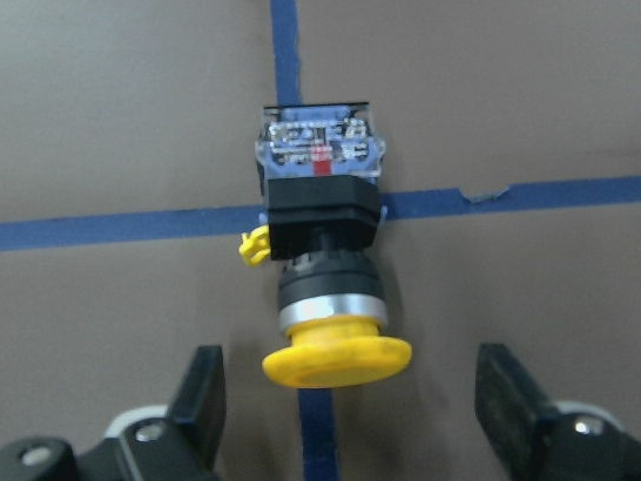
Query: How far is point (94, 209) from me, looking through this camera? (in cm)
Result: ~17.7 cm.
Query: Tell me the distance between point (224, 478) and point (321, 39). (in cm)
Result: ~15.2 cm.
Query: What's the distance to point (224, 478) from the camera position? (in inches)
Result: ~5.9 in.
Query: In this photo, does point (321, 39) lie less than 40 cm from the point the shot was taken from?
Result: Yes.
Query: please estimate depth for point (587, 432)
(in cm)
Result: ~10.6 cm.
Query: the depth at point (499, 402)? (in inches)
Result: ~5.4 in.
